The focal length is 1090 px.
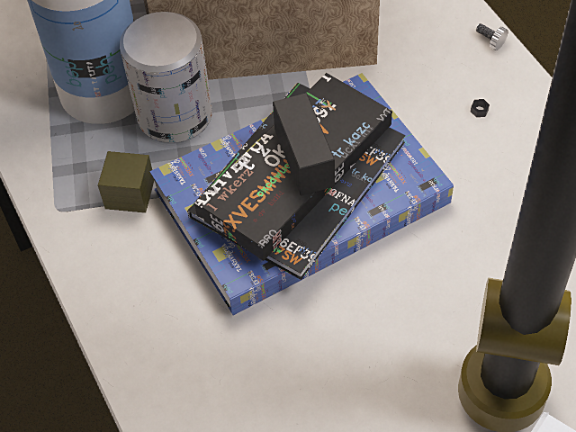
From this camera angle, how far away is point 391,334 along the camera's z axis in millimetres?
931

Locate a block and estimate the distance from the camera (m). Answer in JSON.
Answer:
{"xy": [126, 182], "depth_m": 0.982}

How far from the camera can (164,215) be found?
3.307 feet

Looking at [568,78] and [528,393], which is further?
[528,393]

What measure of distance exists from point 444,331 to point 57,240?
14.14 inches

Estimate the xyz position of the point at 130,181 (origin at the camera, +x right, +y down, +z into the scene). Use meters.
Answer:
(-0.141, -0.031, 0.982)

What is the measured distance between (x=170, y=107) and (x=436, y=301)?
30.1cm

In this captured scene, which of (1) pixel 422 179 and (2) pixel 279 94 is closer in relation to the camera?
(1) pixel 422 179

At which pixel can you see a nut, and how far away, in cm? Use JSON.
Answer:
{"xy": [480, 103], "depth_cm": 106.3}

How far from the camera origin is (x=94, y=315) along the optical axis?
0.952m

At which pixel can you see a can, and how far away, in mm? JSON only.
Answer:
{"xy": [166, 76], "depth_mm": 969}

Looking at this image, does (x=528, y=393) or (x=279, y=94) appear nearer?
(x=528, y=393)

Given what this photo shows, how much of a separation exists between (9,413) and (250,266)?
111.5 centimetres

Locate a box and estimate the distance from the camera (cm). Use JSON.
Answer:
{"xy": [266, 178], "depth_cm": 95.0}

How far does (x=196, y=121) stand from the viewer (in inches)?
40.82

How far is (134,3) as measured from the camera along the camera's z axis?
116.1 centimetres

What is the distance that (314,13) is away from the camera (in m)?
1.033

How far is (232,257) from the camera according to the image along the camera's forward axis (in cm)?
94.5

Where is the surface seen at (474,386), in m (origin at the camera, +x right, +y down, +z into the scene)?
(0.149, 0.136, 0.863)

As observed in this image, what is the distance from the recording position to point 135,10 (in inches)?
45.48

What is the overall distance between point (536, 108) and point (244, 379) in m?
0.401
